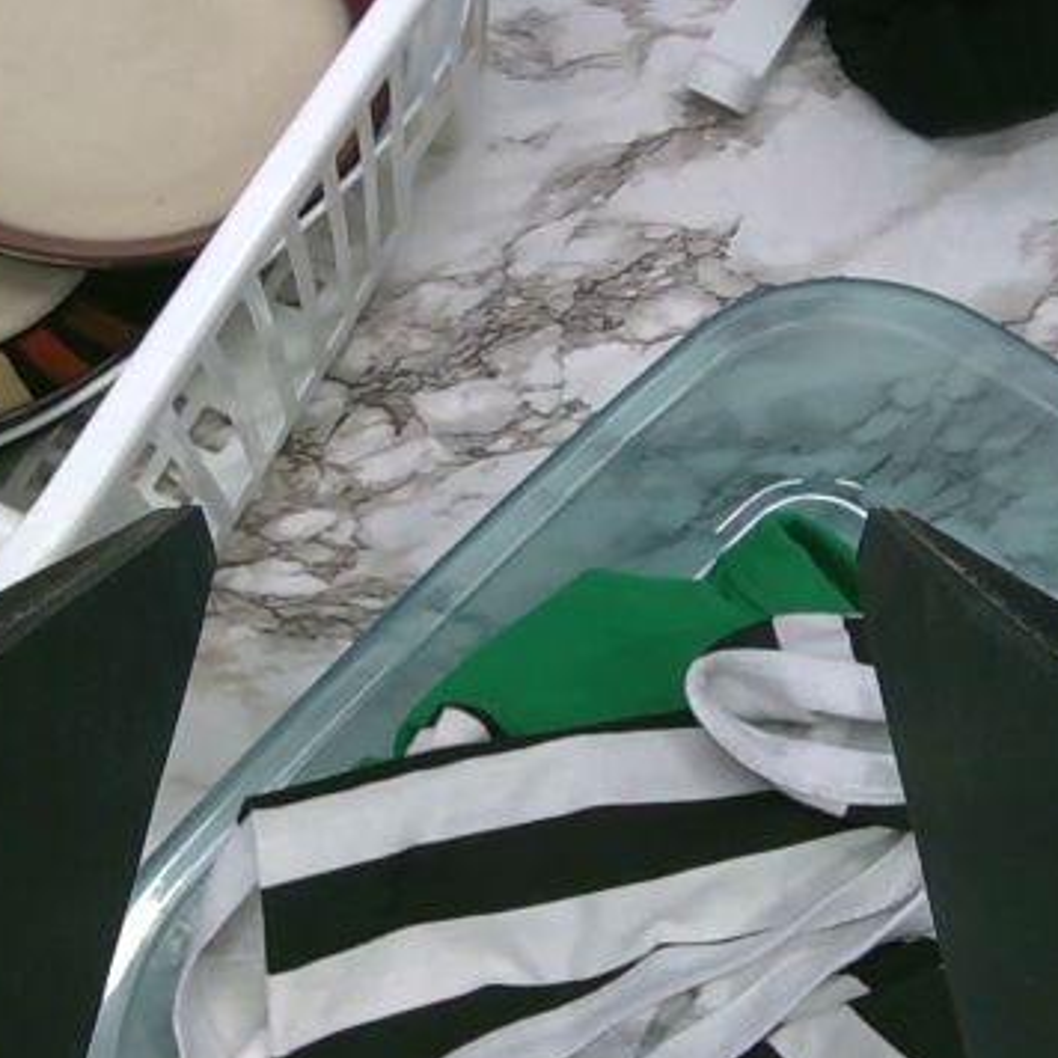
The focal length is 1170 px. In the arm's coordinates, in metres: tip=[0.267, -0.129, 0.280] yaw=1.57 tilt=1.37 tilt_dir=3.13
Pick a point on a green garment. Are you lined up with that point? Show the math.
Green garment: at (604, 652)
Where the gripper would land if lowered vertically: (536, 774)
Error right in the image ≈ 0.019 m
Error up in the image ≈ 0.039 m
Image right, in the arm's axes = (cos(yaw), sin(yaw)) = (cos(1.57), sin(1.57)) = (0.001, 1.000)
Image up, in the arm's axes = (-sin(yaw), cos(yaw)) = (-1.000, 0.001)
Move = error right × image right + error up × image up = 0.019 × (0.001, 1.000) + 0.039 × (-1.000, 0.001) = (-0.039, 0.019) m
Target = tip + move = (0.267, -0.129) + (-0.039, 0.019) = (0.228, -0.110) m
Distance to move = √((-0.039)² + 0.019²) = 0.043 m
Lined up (within 0.02 m)? 0.043 ≥ 0.02, so no
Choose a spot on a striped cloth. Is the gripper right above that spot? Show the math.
Striped cloth: at (655, 904)
Where the gripper would land if lowered vertically: (536, 774)
Error right in the image ≈ 0.029 m
Error up in the image ≈ -0.031 m
Image right, in the arm's axes = (cos(yaw), sin(yaw)) = (cos(1.57), sin(1.57)) = (0.001, 1.000)
Image up, in the arm's axes = (-sin(yaw), cos(yaw)) = (-1.000, 0.001)
Move = error right × image right + error up × image up = 0.029 × (0.001, 1.000) + (-0.031) × (-1.000, 0.001) = (0.031, 0.029) m
Target = tip + move = (0.267, -0.129) + (0.031, 0.029) = (0.298, -0.100) m
Distance to move = √(0.031² + 0.029²) = 0.042 m
Lined up (within 0.02 m)? 0.042 ≥ 0.02, so no
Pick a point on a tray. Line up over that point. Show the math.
Tray: at (827, 399)
Where the gripper would land if lowered vertically: (536, 774)
Error right in the image ≈ 0.108 m
Error up in the image ≈ 0.152 m
Image right, in the arm's axes = (cos(yaw), sin(yaw)) = (cos(1.57), sin(1.57)) = (0.001, 1.000)
Image up, in the arm's axes = (-sin(yaw), cos(yaw)) = (-1.000, 0.001)
Move = error right × image right + error up × image up = 0.108 × (0.001, 1.000) + 0.152 × (-1.000, 0.001) = (-0.152, 0.108) m
Target = tip + move = (0.267, -0.129) + (-0.152, 0.108) = (0.115, -0.021) m
Distance to move = √((-0.152)² + 0.108²) = 0.186 m
Lined up before moving (within 0.02 m)? 0.186 ≥ 0.02, so no
